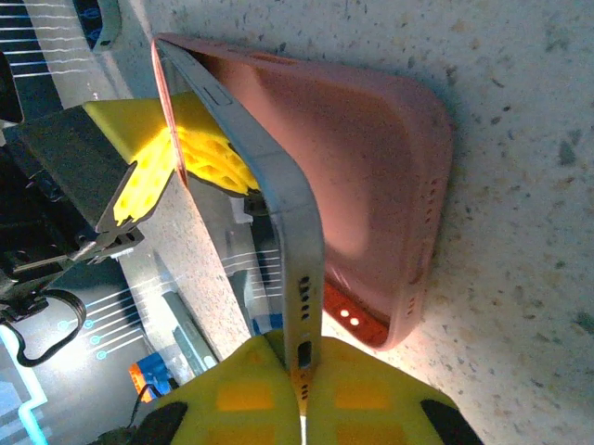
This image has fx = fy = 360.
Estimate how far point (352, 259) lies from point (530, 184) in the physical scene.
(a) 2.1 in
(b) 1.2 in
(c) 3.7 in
a
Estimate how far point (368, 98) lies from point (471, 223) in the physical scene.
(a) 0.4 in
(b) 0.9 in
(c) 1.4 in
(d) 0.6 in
c
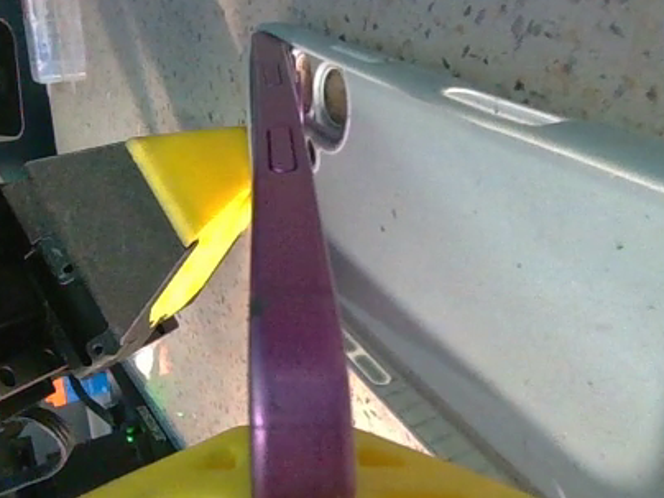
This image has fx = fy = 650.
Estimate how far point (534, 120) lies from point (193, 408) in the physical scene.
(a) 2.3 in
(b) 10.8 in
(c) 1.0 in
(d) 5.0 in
b
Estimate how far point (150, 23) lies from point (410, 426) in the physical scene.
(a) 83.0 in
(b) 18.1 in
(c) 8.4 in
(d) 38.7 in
c
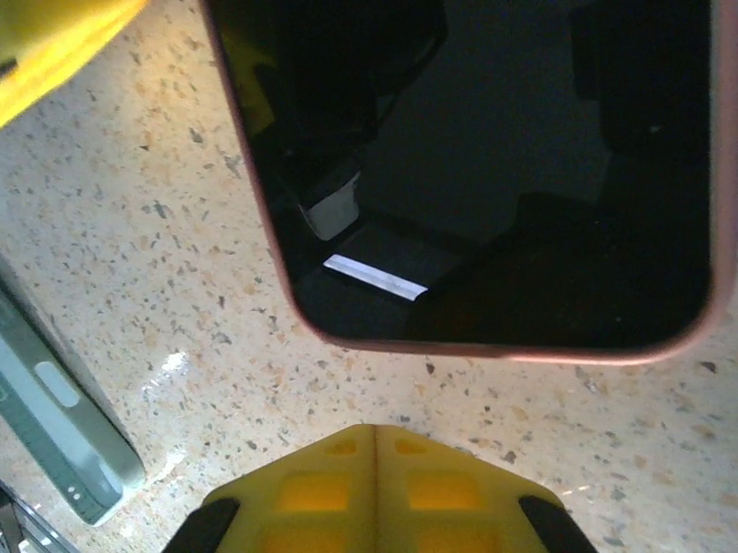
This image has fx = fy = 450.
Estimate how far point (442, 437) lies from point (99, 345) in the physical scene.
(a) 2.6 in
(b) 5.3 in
b
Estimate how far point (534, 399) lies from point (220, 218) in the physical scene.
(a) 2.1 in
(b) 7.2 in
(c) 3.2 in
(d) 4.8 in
c
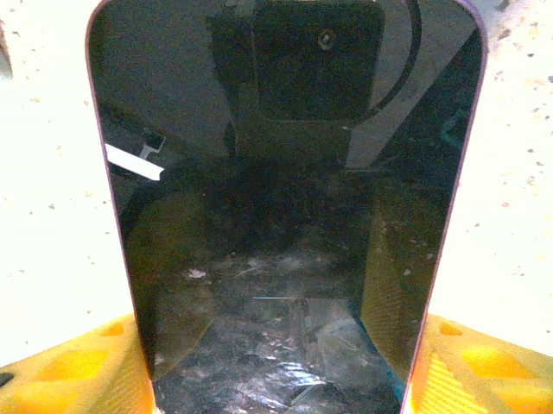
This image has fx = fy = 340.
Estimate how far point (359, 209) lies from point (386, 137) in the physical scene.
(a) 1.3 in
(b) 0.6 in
b
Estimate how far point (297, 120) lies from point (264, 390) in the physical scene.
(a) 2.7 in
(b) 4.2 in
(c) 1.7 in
a
